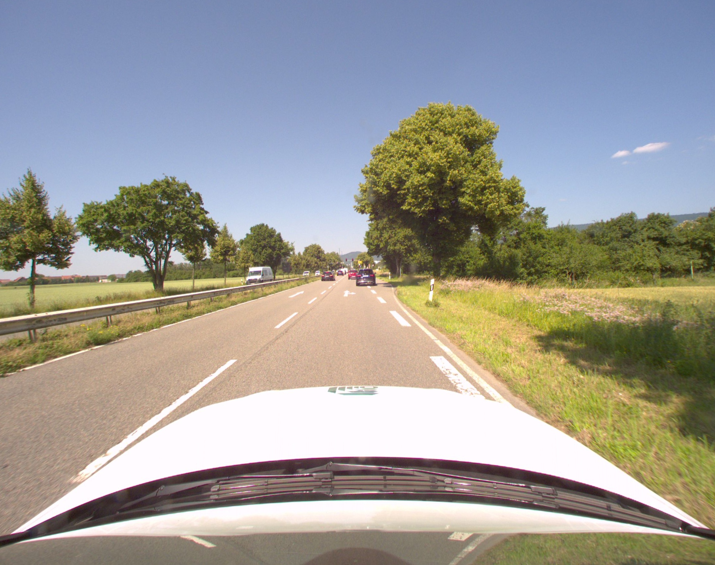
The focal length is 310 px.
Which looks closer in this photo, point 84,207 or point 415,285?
point 415,285

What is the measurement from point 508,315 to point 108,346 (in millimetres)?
9840

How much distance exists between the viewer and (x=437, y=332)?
741 cm

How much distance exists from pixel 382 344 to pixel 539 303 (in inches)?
183

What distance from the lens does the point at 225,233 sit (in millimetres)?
51491

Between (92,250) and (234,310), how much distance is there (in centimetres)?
2527

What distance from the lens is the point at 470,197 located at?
20.8m

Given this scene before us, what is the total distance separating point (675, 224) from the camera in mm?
36316

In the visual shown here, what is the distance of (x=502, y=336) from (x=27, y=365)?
28.7ft

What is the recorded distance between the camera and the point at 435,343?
636 centimetres

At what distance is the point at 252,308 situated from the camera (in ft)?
42.7

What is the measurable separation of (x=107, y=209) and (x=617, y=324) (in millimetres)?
33560

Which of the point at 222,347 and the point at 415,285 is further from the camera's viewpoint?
the point at 415,285

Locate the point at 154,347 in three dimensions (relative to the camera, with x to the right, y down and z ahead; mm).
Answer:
(-4219, 1334, 6336)

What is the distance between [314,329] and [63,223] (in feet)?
78.8

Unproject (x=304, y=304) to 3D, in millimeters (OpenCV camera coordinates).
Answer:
(-2457, 991, 14043)

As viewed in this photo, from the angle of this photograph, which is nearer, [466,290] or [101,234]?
[466,290]

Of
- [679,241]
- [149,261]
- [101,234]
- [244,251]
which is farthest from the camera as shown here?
[244,251]

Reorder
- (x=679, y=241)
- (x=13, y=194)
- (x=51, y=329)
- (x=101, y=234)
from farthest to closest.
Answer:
(x=679, y=241) → (x=101, y=234) → (x=13, y=194) → (x=51, y=329)

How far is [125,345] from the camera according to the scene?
6.69 meters

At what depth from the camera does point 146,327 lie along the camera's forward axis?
8.46 meters

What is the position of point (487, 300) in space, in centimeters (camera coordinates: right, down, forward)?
(428, 59, 1038)

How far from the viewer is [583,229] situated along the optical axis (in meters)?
42.7
